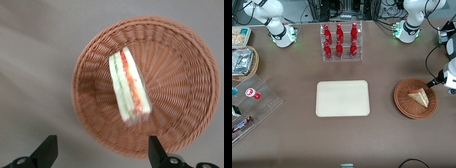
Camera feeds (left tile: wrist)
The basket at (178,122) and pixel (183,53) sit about 5.9in from each other.
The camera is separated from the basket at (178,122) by 13.4in.
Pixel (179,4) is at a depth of 12.7in.
